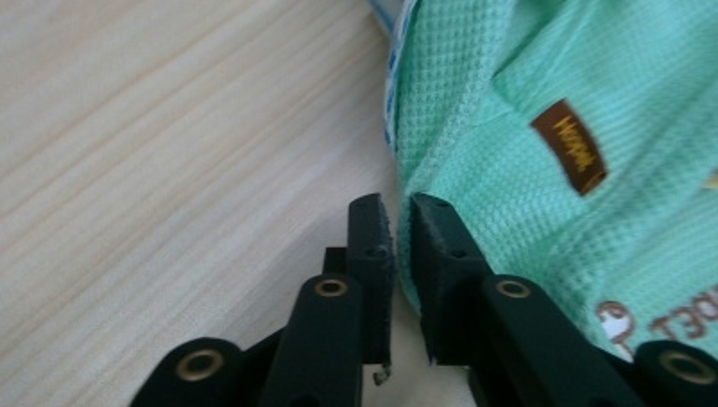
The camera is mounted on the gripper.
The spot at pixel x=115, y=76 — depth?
0.151 m
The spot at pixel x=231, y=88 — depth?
0.147 m
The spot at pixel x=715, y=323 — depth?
0.095 m
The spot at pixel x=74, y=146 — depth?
0.141 m
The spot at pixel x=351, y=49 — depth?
0.153 m
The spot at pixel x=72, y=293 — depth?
0.122 m
